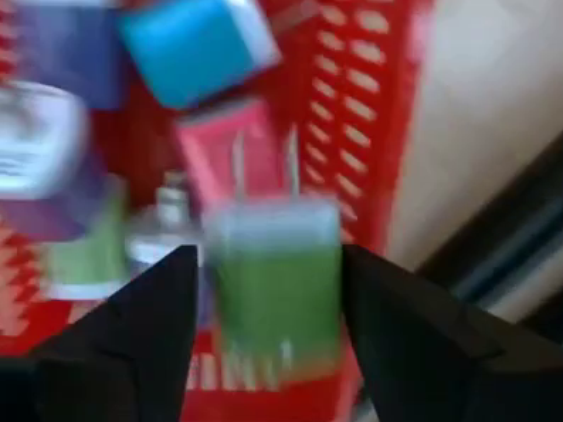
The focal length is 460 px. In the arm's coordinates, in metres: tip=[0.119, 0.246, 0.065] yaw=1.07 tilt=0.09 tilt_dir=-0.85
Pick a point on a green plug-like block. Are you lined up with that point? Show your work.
Green plug-like block: at (271, 289)
Spot straight below the gripper: (267, 262)
Error right in the picture ≈ 0.000 m
Error up in the picture ≈ 0.004 m
Picture right, in the arm's axes = (cos(yaw), sin(yaw)) = (cos(1.07), sin(1.07)) = (0.480, 0.877)
Picture up, in the arm's axes = (-sin(yaw), cos(yaw)) = (-0.877, 0.480)
Move = error right · picture right + error up · picture up = 0.000 · (0.480, 0.877) + 0.004 · (-0.877, 0.480) = (-0.004, 0.002) m
New position = tip + move = (0.119, 0.246) + (-0.004, 0.002) = (0.115, 0.248) m
Distance to move = √((-0.004)² + 0.002²) = 0.004 m
Lined up (within 0.02 m)? 0.004 < 0.02, so yes
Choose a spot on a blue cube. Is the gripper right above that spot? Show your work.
Blue cube: at (200, 33)
Spot straight below the gripper: (267, 262)
Error right in the picture ≈ -0.017 m
Error up in the picture ≈ 0.048 m
Picture right, in the arm's axes = (cos(yaw), sin(yaw)) = (cos(1.07), sin(1.07)) = (0.480, 0.877)
Picture up, in the arm's axes = (-sin(yaw), cos(yaw)) = (-0.877, 0.480)
Move = error right · picture right + error up · picture up = -0.017 · (0.480, 0.877) + 0.048 · (-0.877, 0.480) = (-0.050, 0.008) m
New position = tip + move = (0.119, 0.246) + (-0.050, 0.008) = (0.069, 0.254) m
Distance to move = √((-0.050)² + 0.008²) = 0.051 m
Lined up (within 0.02 m)? 0.051 ≥ 0.02, so no
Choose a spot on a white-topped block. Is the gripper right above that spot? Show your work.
White-topped block: at (2, 147)
Spot straight below the gripper: (267, 262)
Error right in the picture ≈ -0.064 m
Error up in the picture ≈ 0.024 m
Picture right, in the arm's axes = (cos(yaw), sin(yaw)) = (cos(1.07), sin(1.07)) = (0.480, 0.877)
Picture up, in the arm's axes = (-sin(yaw), cos(yaw)) = (-0.877, 0.480)
Move = error right · picture right + error up · picture up = -0.064 · (0.480, 0.877) + 0.024 · (-0.877, 0.480) = (-0.052, -0.045) m
New position = tip + move = (0.119, 0.246) + (-0.052, -0.045) = (0.067, 0.201) m
Distance to move = √((-0.052)² + (-0.045)²) = 0.069 m
Lined up (within 0.02 m)? 0.069 ≥ 0.02, so no
